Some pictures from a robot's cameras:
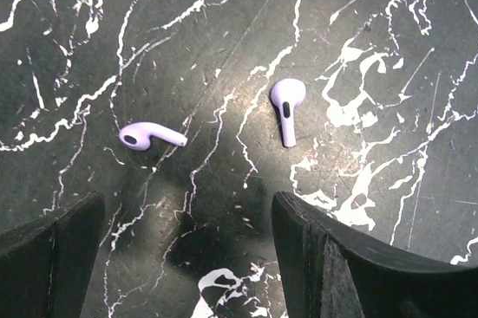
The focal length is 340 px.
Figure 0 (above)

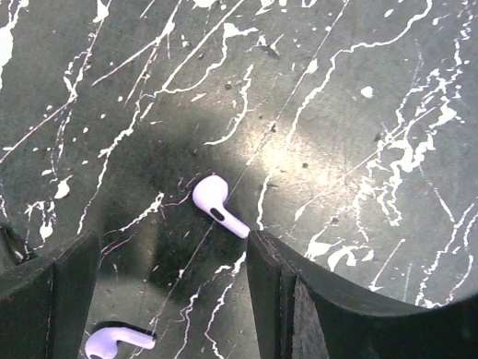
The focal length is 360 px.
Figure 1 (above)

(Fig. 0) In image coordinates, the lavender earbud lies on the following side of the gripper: left.
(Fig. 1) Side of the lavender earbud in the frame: left.
